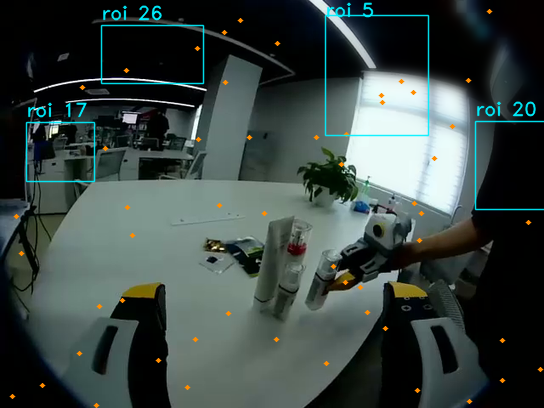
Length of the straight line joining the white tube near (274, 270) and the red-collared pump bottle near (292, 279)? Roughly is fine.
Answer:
approximately 0.03 m
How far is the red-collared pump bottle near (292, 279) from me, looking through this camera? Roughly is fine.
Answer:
approximately 0.25 m
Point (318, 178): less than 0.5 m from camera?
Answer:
no
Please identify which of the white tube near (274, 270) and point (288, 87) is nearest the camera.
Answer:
the white tube near (274, 270)
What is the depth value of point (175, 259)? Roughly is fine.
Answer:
approximately 0.37 m
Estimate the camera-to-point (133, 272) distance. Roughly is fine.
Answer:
approximately 0.27 m
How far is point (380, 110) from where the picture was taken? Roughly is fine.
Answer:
approximately 2.01 m
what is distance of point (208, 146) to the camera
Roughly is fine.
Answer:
approximately 2.72 m
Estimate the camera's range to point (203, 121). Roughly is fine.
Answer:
approximately 2.78 m
